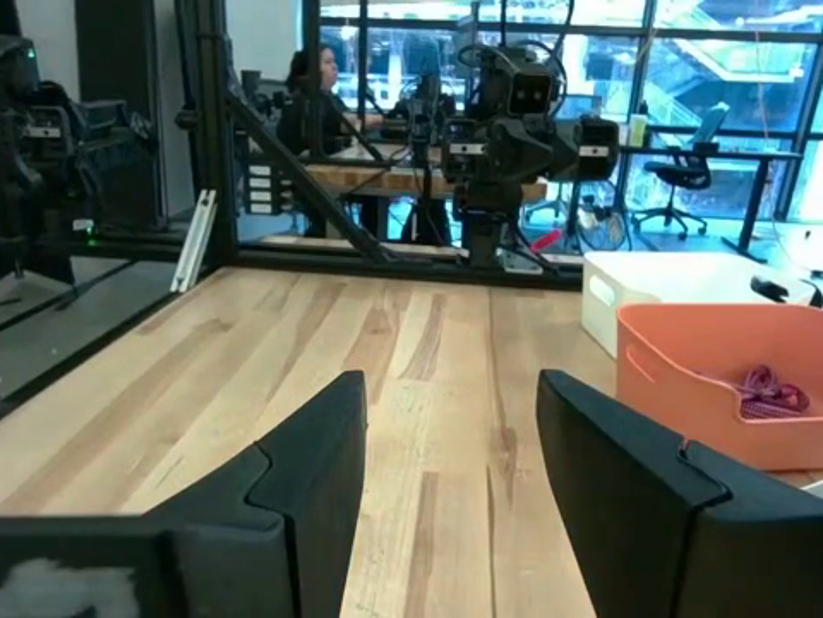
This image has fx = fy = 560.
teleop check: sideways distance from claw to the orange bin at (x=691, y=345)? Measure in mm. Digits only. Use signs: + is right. 233
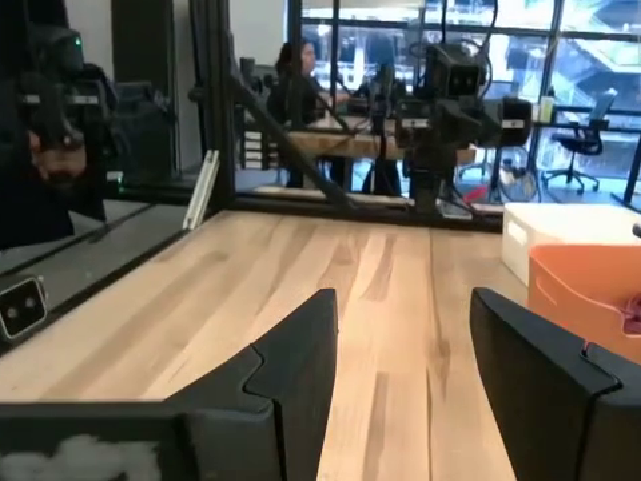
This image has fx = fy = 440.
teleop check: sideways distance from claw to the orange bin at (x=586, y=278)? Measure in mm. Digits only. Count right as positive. 230
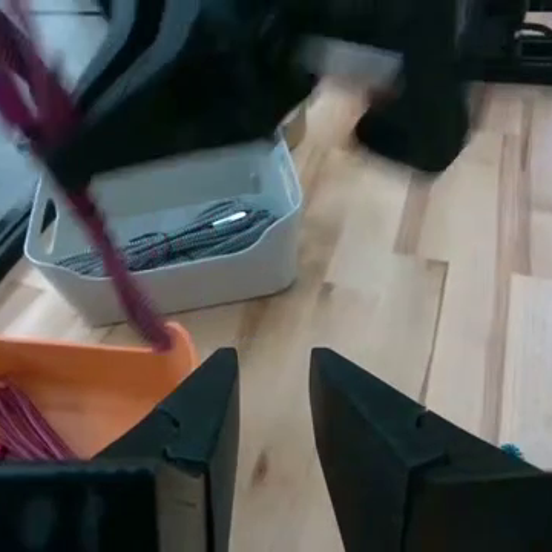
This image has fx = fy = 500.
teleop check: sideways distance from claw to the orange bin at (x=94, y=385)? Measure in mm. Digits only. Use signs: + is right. -104
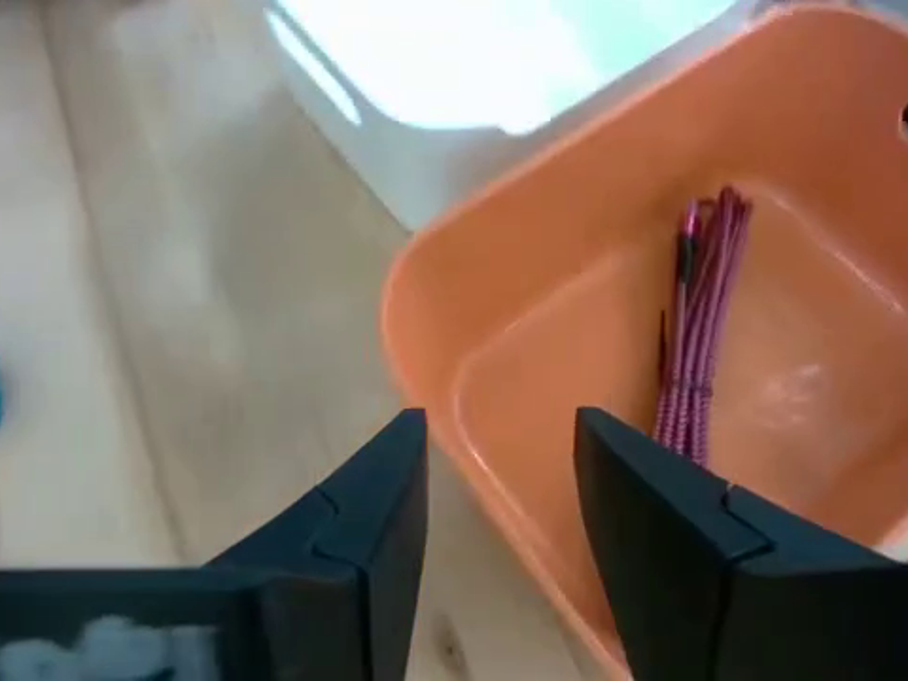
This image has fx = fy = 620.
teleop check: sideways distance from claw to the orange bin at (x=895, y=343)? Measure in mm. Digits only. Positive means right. 159
